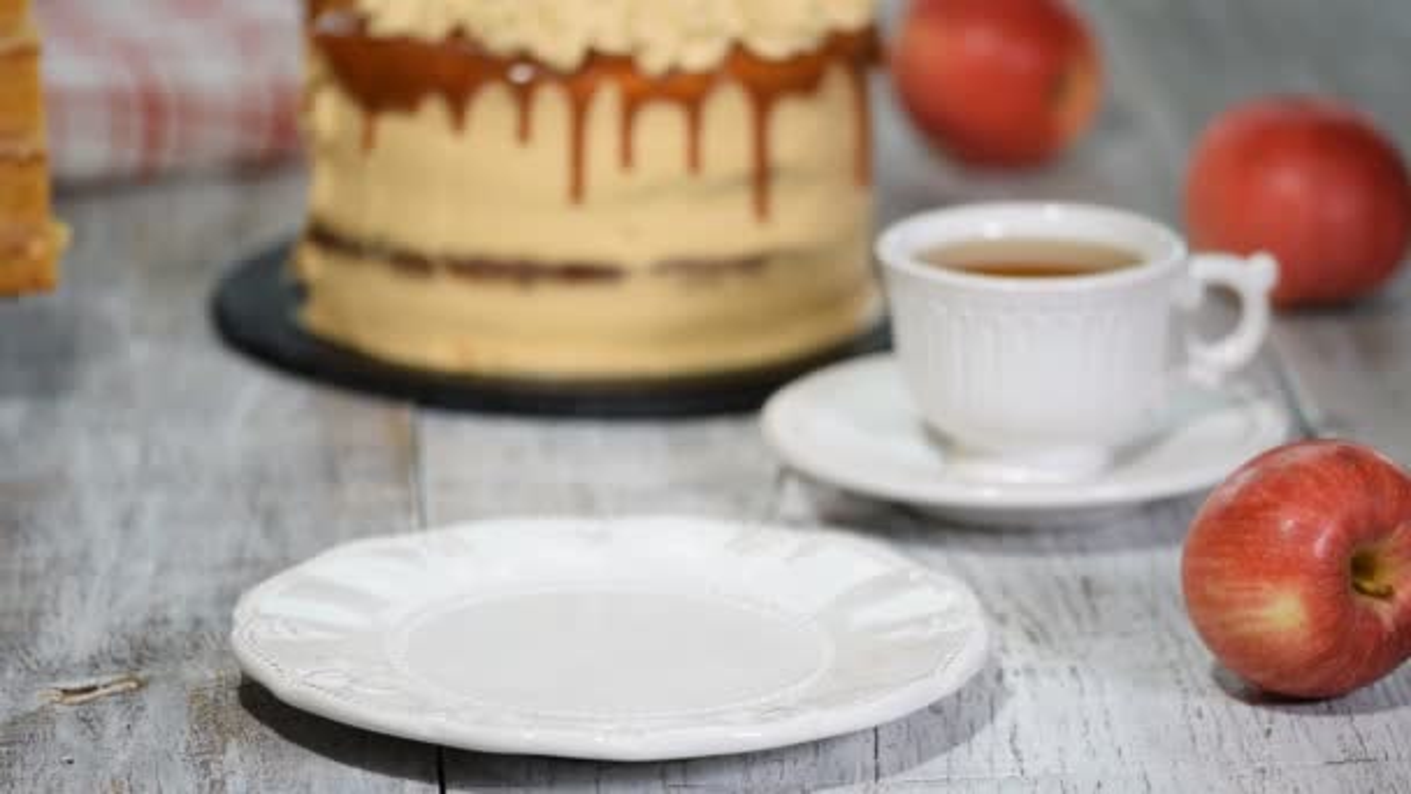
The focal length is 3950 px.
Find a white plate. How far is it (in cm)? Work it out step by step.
Position in the image: (609, 637)
Endpoints: (233, 637), (985, 637)
Size in pixels = 985 − 233 = 752 px
Actual size ≈ 20.8 cm
Depth = focal length × actual size ÷ size in pixels = 3950 × 20.8 ÷ 752 = 109.3 cm
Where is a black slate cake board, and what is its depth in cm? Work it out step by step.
Position in the image: (309, 356)
Endpoints: (216, 323), (885, 347)
Size in pixels = √((885 − 216)² + (347 − 323)²) = 669 px
Actual size ≈ 22.4 cm
Depth = focal length × actual size ÷ size in pixels = 3950 × 22.4 ÷ 669 = 132.3 cm
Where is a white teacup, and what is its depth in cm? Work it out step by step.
Position in the image: (1059, 333)
Endpoints: (896, 337), (1268, 323)
Size in pixels = √((1268 − 896)² + (337 − 323)²) = 372 px
Actual size ≈ 11.3 cm
Depth = focal length × actual size ÷ size in pixels = 3950 × 11.3 ÷ 372 = 120.0 cm
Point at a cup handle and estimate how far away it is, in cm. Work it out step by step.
Position in the image: (1252, 312)
Endpoints: (1212, 384), (1242, 258)
Size in pixels = √((1242 − 1212)² + (384 − 258)²) = 130 px
Actual size ≈ 4.1 cm
Depth = focal length × actual size ÷ size in pixels = 3950 × 4.1 ÷ 130 = 124.6 cm
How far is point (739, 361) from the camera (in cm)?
133.3
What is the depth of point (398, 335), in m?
1.335
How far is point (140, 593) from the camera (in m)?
1.165
